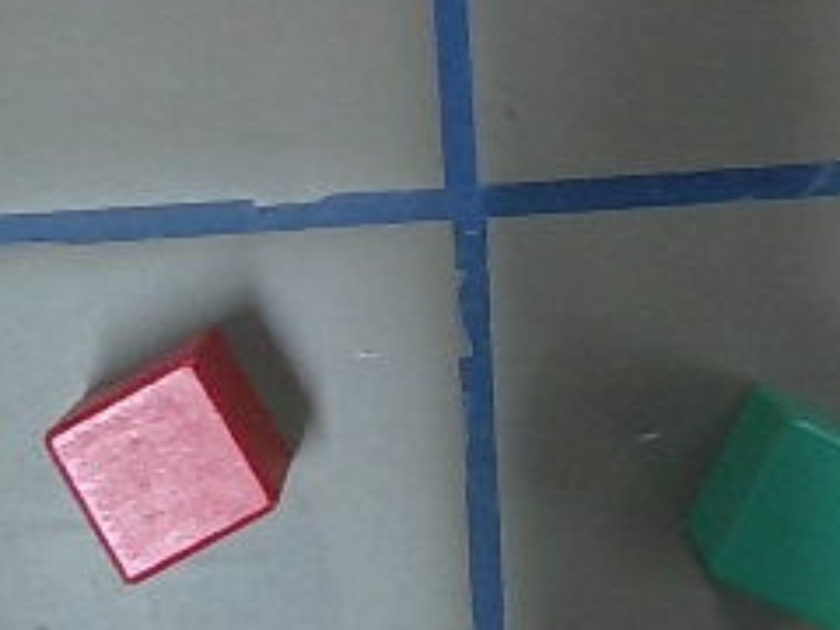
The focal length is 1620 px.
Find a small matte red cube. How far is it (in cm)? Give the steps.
Pixel: (173, 456)
Endpoints: (128, 379), (219, 537)
Size in pixels = sqrt((219 - 128)^2 + (537 - 379)^2) = 182 px
Real size ≈ 4.9 cm
Depth = focal length * real size / size in pixels = 1620 * 4.9 / 182 = 43.6 cm
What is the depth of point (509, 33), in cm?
46.8
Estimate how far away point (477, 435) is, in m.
0.485
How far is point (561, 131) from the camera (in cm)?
47.1
